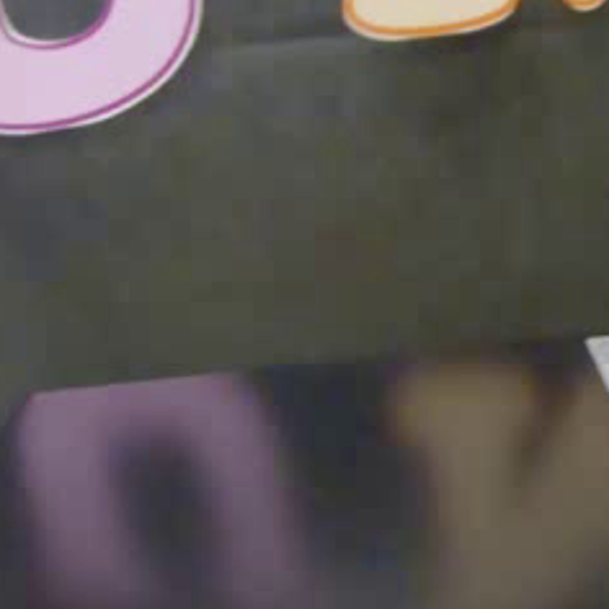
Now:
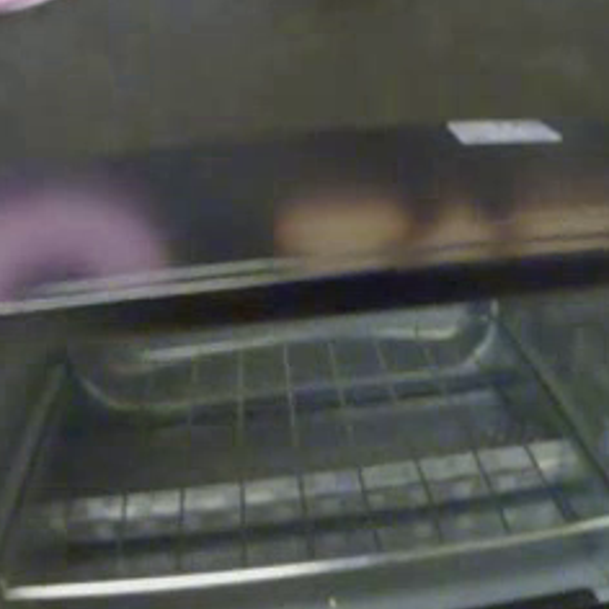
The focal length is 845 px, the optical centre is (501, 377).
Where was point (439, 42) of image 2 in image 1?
[574, 160]
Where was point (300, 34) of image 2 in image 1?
[411, 155]
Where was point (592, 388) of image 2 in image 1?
out of view
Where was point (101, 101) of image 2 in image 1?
[188, 234]
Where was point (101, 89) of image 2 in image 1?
[187, 219]
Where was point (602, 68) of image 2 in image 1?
out of view
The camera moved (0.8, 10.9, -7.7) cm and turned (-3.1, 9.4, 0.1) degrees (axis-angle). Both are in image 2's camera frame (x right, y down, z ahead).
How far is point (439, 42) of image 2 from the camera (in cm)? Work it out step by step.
Same point in image 1: (574, 160)
Lens distortion: too large to triangulate
Estimated depth ≈ 64.4 cm
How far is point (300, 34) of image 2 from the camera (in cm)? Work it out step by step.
Same point in image 1: (411, 155)
Lens distortion: too large to triangulate
Estimated depth ≈ 61.4 cm
